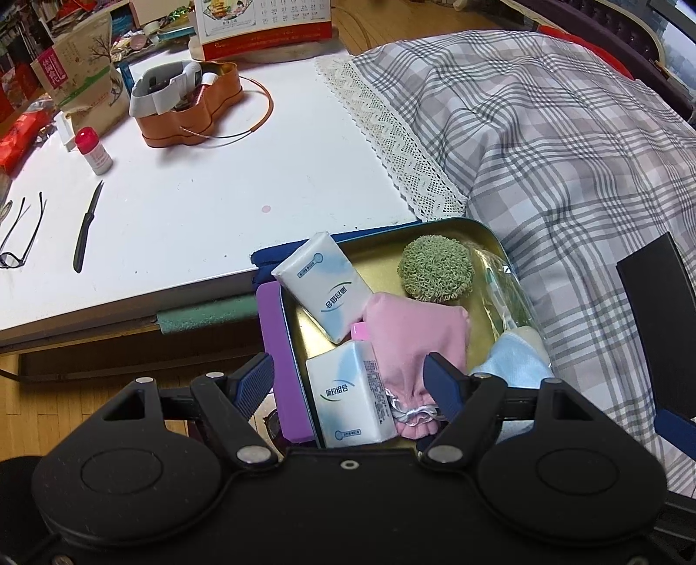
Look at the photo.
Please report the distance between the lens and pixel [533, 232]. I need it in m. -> 0.251 m
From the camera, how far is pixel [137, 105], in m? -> 0.293 m
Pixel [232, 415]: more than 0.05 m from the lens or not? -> yes
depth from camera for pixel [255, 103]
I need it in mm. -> 433 mm
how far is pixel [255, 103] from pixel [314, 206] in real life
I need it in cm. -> 23.9 cm
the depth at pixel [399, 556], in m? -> 0.035 m
